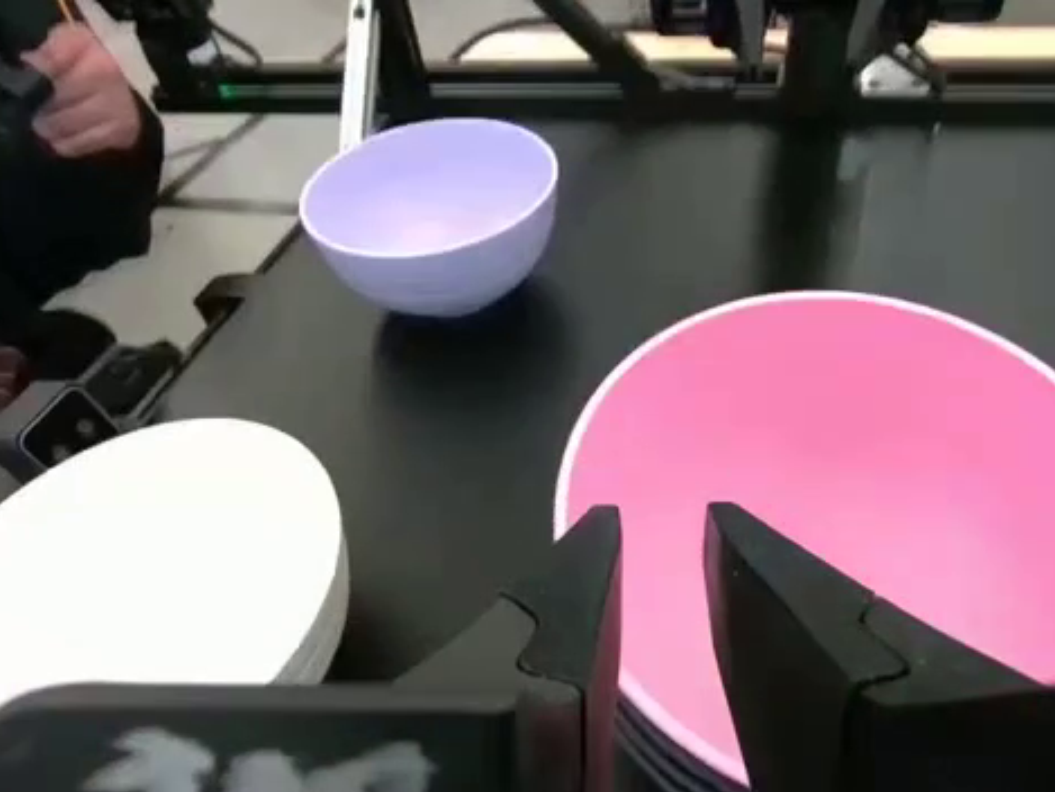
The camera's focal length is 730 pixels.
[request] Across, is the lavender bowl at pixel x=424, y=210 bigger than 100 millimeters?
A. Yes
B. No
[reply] A.
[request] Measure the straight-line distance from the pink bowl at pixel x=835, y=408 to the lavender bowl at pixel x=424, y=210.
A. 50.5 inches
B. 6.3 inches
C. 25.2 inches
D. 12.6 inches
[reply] D.
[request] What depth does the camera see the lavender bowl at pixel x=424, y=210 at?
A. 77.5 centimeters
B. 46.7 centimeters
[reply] B.
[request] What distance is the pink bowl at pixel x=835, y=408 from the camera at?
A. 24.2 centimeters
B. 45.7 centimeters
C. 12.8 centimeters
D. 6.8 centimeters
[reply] A.
